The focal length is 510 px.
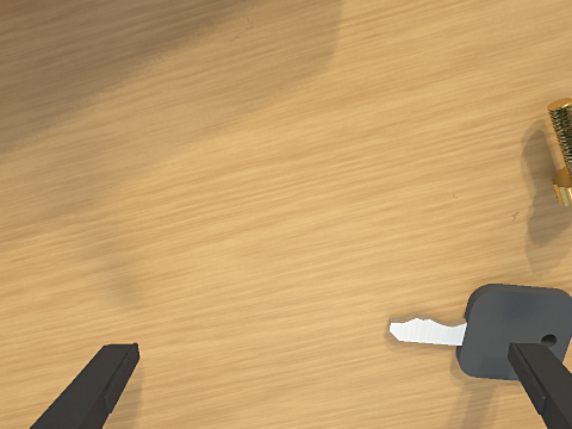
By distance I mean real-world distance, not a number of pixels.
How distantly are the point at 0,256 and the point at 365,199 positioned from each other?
0.296ft

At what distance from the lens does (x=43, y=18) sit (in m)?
0.106

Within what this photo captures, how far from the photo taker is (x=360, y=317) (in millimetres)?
131

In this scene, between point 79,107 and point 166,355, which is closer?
point 79,107

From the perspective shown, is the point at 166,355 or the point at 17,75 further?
the point at 166,355

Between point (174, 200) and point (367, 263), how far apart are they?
0.049 m

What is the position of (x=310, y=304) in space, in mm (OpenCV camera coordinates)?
(6, 23, 130)

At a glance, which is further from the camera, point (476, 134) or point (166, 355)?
point (166, 355)

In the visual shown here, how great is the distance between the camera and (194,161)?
117mm

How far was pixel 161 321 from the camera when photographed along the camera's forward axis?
0.134 m

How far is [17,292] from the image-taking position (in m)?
0.133

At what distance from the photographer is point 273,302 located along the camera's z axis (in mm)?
130

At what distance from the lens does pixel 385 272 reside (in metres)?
0.125

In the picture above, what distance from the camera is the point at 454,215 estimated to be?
118mm

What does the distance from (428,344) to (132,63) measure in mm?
99

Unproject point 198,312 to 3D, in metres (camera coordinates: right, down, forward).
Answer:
(-0.022, 0.025, 0.133)

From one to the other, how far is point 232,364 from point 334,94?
0.250ft

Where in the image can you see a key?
(497,327)
